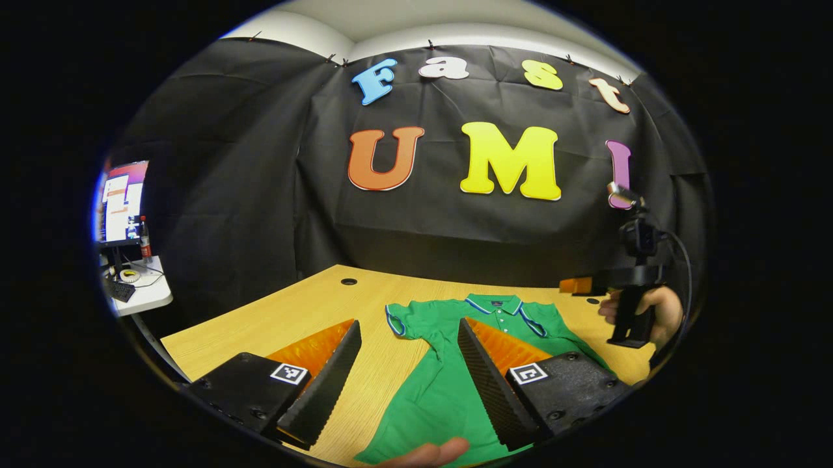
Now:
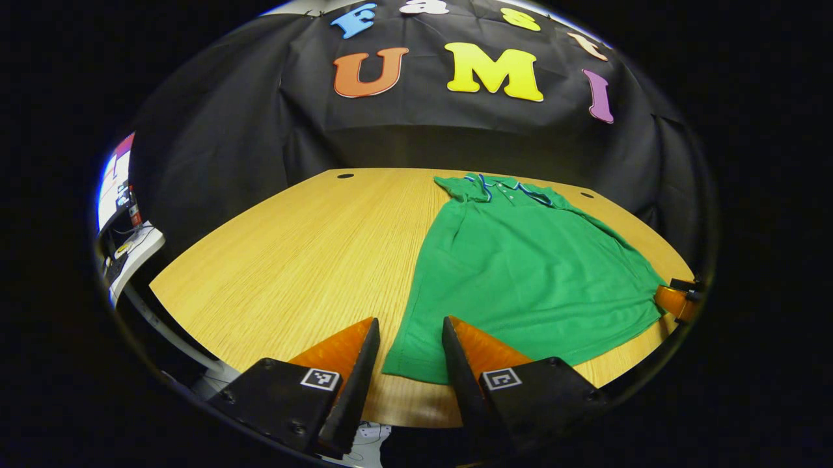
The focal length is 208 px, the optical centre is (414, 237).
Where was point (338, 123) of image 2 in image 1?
[350, 218]
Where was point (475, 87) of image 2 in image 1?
[489, 187]
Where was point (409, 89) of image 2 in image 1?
[420, 186]
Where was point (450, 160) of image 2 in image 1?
[455, 271]
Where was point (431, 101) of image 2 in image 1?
[442, 204]
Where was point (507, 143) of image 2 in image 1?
[516, 254]
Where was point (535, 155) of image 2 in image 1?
[545, 264]
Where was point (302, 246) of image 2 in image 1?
hidden
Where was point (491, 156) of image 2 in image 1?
[498, 267]
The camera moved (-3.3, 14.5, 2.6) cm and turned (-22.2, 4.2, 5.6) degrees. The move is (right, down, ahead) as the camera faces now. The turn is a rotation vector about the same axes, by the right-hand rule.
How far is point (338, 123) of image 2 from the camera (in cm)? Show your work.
Same point in image 1: (350, 218)
Lens distortion: too large to triangulate
Depth by eye ≈ 60.2 cm
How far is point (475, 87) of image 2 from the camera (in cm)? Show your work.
Same point in image 1: (489, 187)
Lens distortion: too large to triangulate
Depth by eye ≈ 48.7 cm
